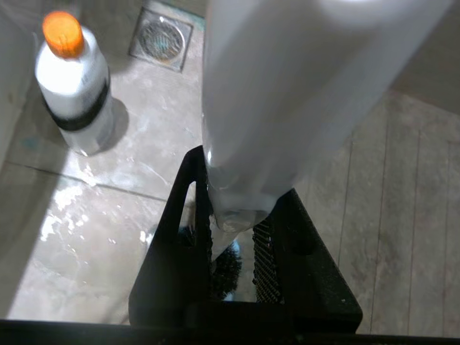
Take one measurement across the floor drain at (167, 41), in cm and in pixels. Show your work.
Real span ≈ 9.6 cm
Opposite edges: (135, 31), (186, 47)
Span in pixels = √((186 - 135)² + (47 - 31)²) = 53 px
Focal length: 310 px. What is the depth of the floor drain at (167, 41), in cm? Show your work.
Distance from the camera = focal length · real span / span in pixels = 310 · 9.6 / 53 = 56.2 cm
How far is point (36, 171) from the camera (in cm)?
47.1
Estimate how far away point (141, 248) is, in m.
0.489
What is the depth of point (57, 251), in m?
0.458
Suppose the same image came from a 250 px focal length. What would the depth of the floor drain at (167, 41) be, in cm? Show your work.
Distance from the camera = focal length · real span / span in pixels = 250 · 9.6 / 53 = 45.3 cm
